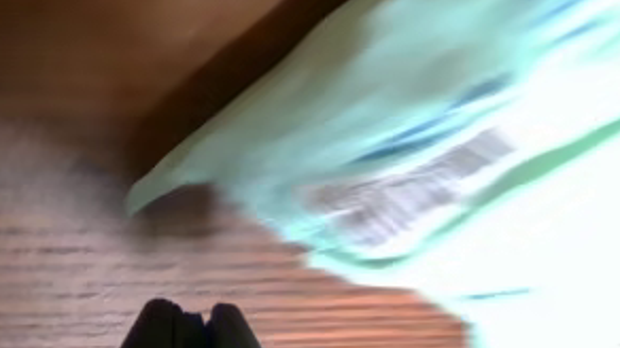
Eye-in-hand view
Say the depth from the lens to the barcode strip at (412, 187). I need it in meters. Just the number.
0.086
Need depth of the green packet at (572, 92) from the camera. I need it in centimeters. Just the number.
8.0
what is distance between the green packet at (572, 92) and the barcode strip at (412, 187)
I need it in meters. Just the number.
0.020
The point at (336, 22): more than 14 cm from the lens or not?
no
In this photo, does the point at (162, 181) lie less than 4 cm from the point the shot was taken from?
no
